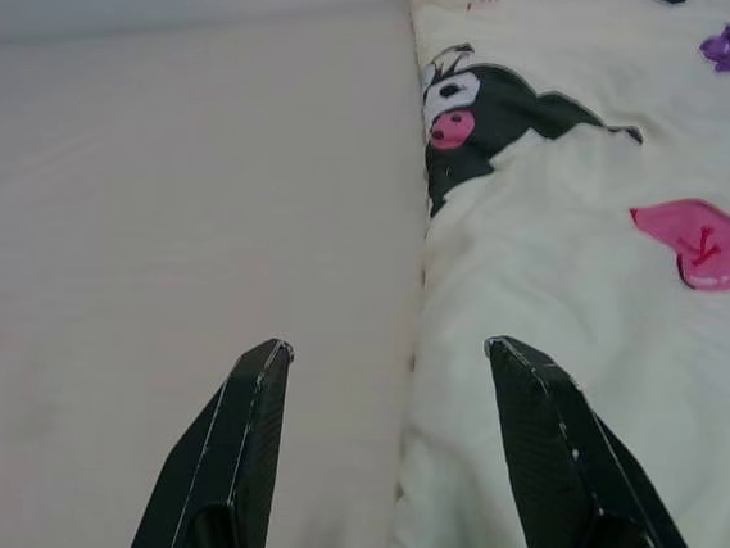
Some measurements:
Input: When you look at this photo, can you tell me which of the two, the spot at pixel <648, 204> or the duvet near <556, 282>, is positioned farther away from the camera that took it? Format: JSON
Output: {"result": "spot at pixel <648, 204>"}
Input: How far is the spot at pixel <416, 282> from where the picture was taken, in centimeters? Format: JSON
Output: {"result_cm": 37.6}
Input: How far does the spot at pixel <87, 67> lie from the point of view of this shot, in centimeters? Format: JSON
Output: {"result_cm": 81.5}
